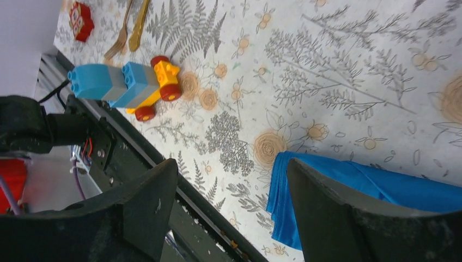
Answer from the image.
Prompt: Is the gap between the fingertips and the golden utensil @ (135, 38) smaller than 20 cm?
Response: Nope

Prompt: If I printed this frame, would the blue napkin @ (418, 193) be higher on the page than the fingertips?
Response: Nope.

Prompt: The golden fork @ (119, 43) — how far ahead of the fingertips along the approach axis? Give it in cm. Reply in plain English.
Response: The remaining forward travel before the fingers are even with the golden fork @ (119, 43) is 30.3 cm.

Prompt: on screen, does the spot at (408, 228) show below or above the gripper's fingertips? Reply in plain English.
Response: The spot at (408, 228) appears below the gripper's fingertips in the photo.

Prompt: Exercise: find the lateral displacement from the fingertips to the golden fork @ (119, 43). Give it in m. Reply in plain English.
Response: The TCP must translate sideways to align with the golden fork @ (119, 43), by 0.199 m to the left.

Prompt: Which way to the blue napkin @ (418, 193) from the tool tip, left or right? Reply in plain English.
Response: With the gripper as reference, the blue napkin @ (418, 193) sits to the right.

